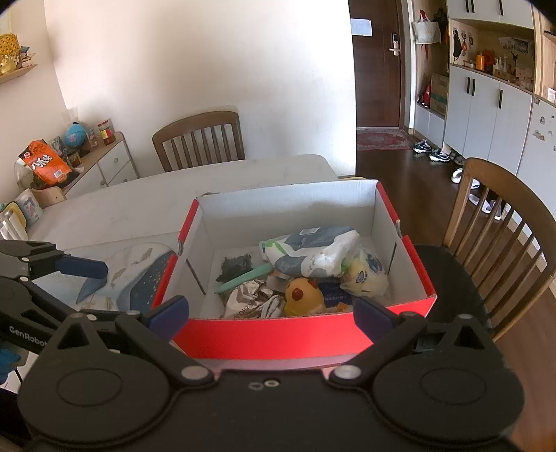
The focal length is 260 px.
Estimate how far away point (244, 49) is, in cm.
99.1
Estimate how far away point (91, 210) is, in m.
0.665
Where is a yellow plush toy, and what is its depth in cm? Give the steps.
Pixel: (304, 295)
Edges: (285, 296), (323, 296)
Size in pixels = 323 - 285 = 38 px
True size ≈ 4.1 cm
Distance from the camera = focal length · true size / size in pixels = 260 · 4.1 / 38 = 28.1 cm
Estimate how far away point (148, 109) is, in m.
1.155
